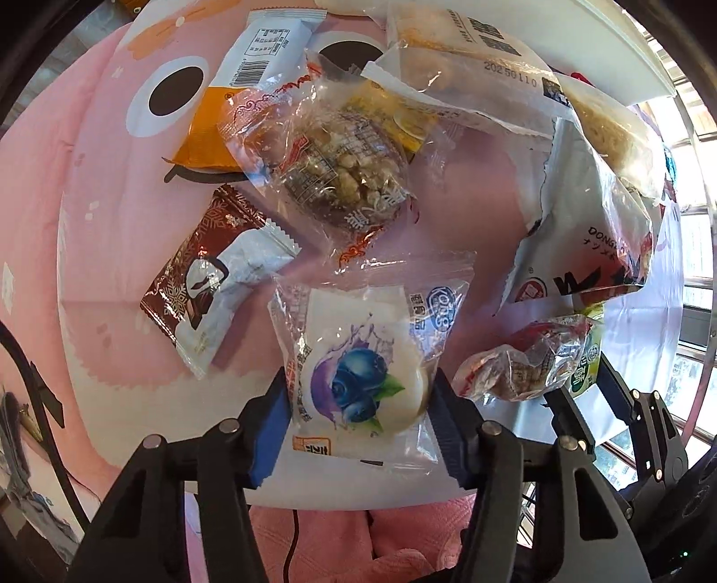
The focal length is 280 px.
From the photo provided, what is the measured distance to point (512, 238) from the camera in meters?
0.109

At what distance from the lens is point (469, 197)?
10.6cm

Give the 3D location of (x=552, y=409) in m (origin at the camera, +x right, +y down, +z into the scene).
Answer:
(0.105, 0.057, 0.113)

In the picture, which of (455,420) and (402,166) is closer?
(455,420)

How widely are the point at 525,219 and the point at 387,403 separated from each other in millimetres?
103

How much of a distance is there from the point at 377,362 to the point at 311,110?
4.20 inches

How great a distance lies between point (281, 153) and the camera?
99 millimetres

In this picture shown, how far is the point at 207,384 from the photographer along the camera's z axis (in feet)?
0.356

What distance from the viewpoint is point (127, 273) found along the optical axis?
100 millimetres

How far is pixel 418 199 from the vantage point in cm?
10.5

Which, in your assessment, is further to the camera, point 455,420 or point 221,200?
point 221,200

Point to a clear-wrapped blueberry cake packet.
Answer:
[358,381]

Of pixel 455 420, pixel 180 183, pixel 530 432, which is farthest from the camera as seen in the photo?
pixel 530 432

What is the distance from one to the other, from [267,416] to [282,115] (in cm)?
11.9

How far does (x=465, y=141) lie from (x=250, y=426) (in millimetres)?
141

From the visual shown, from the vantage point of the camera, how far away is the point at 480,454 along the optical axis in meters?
0.064

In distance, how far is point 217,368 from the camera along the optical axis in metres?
0.108

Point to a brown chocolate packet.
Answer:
(210, 287)

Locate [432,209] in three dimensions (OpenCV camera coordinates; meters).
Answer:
(0.031, -0.039, 0.106)
